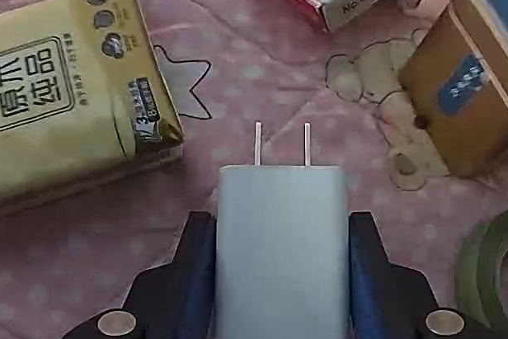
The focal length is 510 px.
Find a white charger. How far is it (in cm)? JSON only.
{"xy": [280, 223], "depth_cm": 11.0}
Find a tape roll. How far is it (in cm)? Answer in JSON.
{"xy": [491, 275], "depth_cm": 13.8}
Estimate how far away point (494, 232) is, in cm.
14.5
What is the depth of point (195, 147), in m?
0.15
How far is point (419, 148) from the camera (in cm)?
16.3
